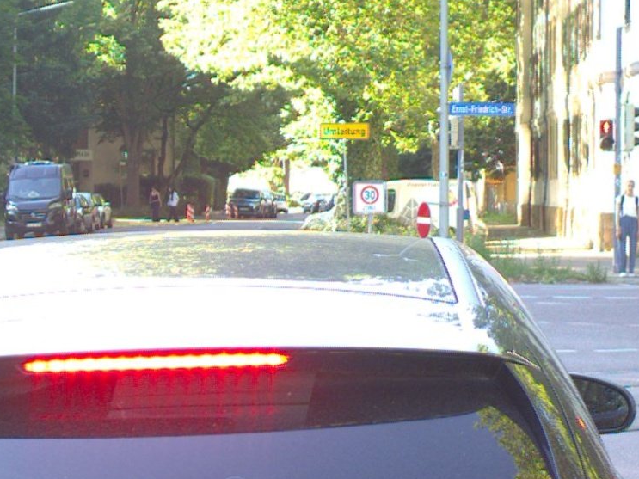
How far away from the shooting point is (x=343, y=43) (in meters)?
68.7

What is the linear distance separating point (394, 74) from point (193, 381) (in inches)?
2305

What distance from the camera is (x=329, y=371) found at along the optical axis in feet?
13.4

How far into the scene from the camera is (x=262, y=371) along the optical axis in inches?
160

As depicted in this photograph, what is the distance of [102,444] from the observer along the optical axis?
411 cm

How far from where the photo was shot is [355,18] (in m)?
63.5

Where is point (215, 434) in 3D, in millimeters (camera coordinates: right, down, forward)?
(-145, 272, 4117)

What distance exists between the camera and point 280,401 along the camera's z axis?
13.3ft

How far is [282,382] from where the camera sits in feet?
13.5

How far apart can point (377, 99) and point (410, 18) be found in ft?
10.6

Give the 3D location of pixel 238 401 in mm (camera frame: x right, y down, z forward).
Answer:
(-113, 224, 4102)

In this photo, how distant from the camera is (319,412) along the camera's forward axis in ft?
13.2

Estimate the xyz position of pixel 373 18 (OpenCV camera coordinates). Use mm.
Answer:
(1210, -4885, 65629)

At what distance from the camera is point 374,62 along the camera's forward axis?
206 feet
